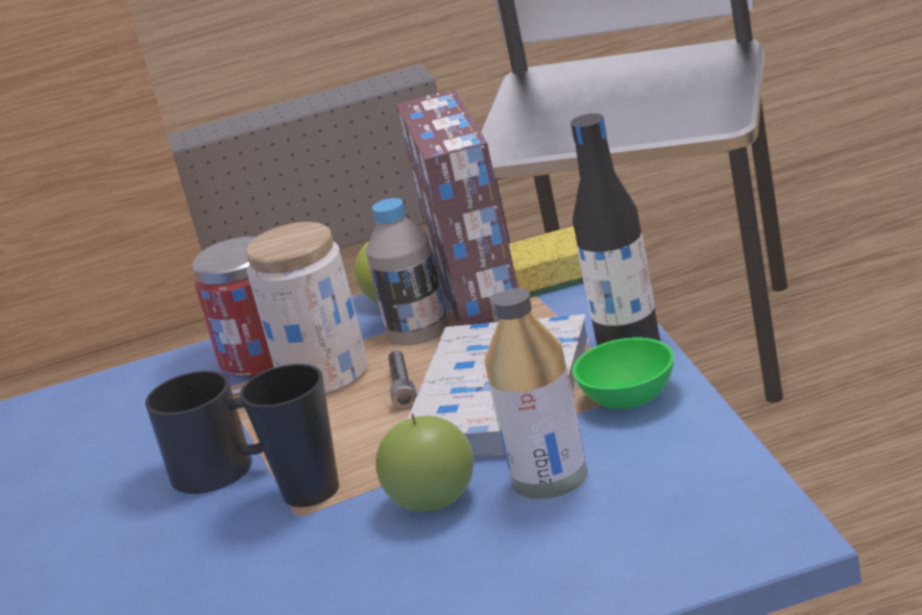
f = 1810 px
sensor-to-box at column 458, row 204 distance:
171 cm
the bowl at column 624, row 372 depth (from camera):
164 cm
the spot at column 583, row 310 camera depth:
179 cm
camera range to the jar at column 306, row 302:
169 cm
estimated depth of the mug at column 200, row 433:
159 cm
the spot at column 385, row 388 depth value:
173 cm
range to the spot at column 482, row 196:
172 cm
